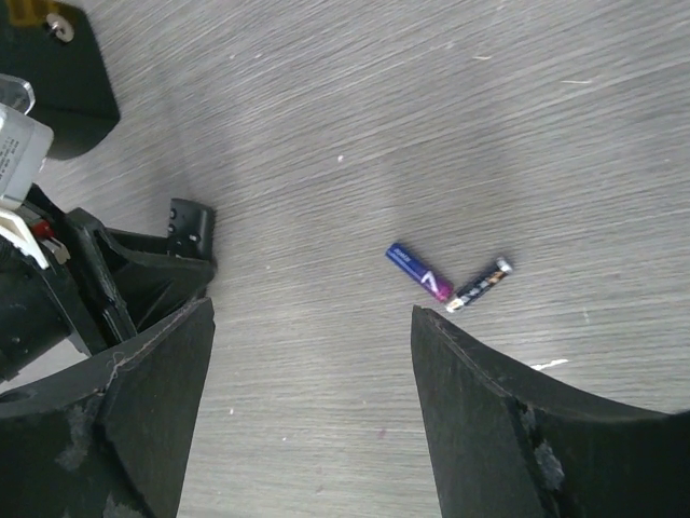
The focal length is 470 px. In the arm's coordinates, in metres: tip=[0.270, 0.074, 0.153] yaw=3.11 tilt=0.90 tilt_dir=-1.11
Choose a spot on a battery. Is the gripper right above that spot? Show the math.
Battery: pixel (436, 285)
Going straight down, the gripper lands at: (438, 265)
Error right in the image ≈ 0.001 m
Error up in the image ≈ -0.011 m
Image right, in the arm's axes = (cos(yaw), sin(yaw)) = (cos(3.11), sin(3.11)) = (-1.000, 0.032)
Image up, in the arm's axes = (-sin(yaw), cos(yaw)) = (-0.032, -1.000)
Move = error right × image right + error up × image up = 0.001 × (-1.000, 0.032) + (-0.011) × (-0.032, -1.000) = (-0.001, 0.011) m
Target = tip + move = (0.270, 0.074) + (-0.001, 0.011) = (0.269, 0.085) m
Distance to move = √((-0.001)² + 0.011²) = 0.011 m
Lined up (within 0.02 m)? 0.011 < 0.02, so yes
